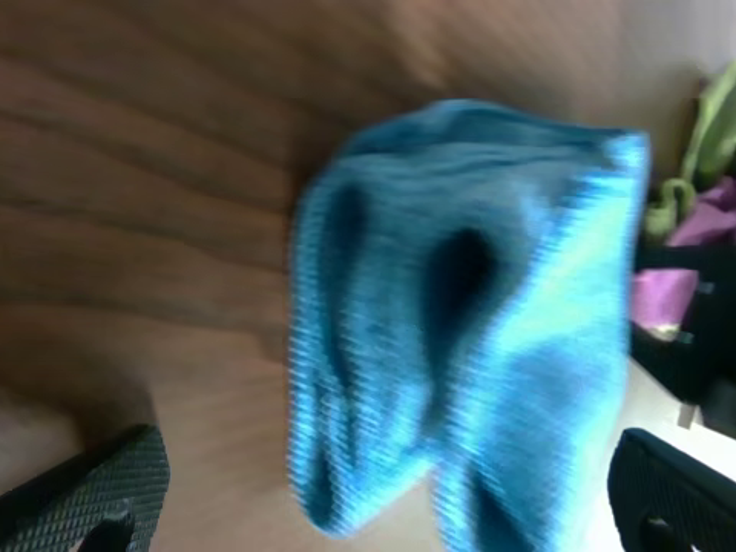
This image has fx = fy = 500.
the purple cloth @ (733,216) distance from lens (cm): 39.4
gap fingertips the blue cloth @ (466,223) (cm): 4.9
sideways alignment to the purple cloth @ (733,216) (cm; positive means right): +27.9
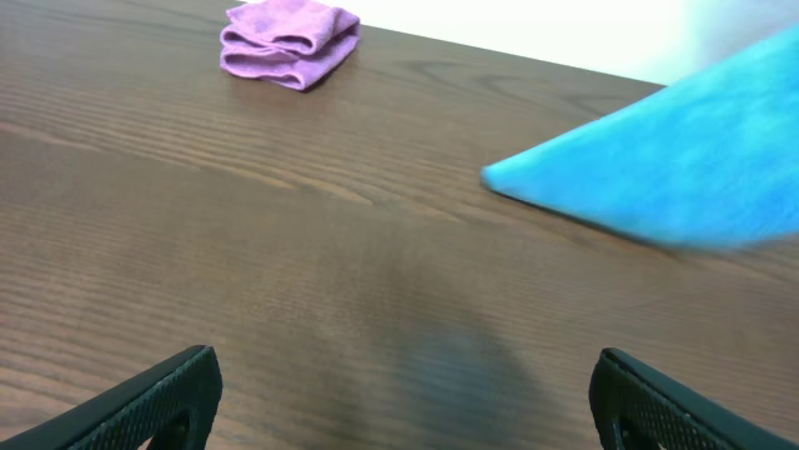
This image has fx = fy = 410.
the purple cloth @ (290,38) distance from lens (cm): 40.3
gap fingertips the blue cloth @ (672,200) (cm): 28.9
sideways alignment to the purple cloth @ (290,38) (cm; use signs: + is right): -11.3
